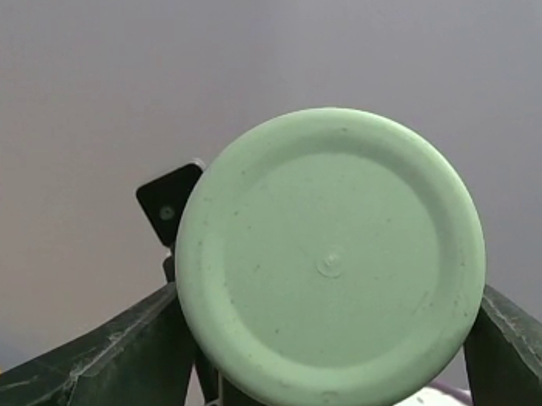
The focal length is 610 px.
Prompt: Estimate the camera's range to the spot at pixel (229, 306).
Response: 4.6 inches.

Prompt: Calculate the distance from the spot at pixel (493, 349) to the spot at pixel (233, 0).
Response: 26.4 inches.

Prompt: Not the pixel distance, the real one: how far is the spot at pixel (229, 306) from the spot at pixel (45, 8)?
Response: 28.7 inches.

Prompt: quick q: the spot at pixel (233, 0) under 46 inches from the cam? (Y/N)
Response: Y.

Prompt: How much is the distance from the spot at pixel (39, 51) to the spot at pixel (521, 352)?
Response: 30.5 inches.

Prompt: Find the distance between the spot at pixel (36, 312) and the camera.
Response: 34.8 inches.

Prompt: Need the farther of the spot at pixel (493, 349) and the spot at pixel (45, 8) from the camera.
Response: The spot at pixel (45, 8).

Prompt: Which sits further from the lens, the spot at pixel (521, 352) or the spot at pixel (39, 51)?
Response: The spot at pixel (39, 51).

